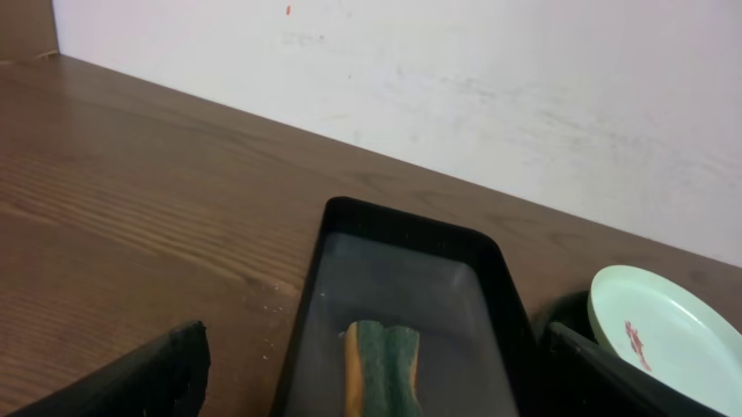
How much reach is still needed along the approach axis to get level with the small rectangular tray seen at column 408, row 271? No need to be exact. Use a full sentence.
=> Only counting the approach direction, the small rectangular tray seen at column 408, row 271 is forward of the fingertip plane by 25cm.
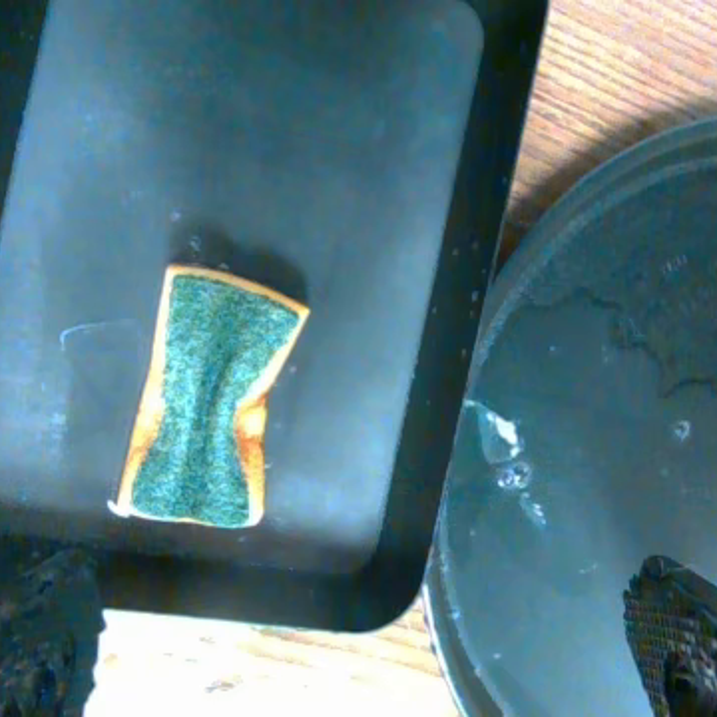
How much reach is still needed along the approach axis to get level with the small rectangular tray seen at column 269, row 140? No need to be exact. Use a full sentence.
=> Only counting the approach direction, the small rectangular tray seen at column 269, row 140 is forward of the fingertip plane by 20cm.
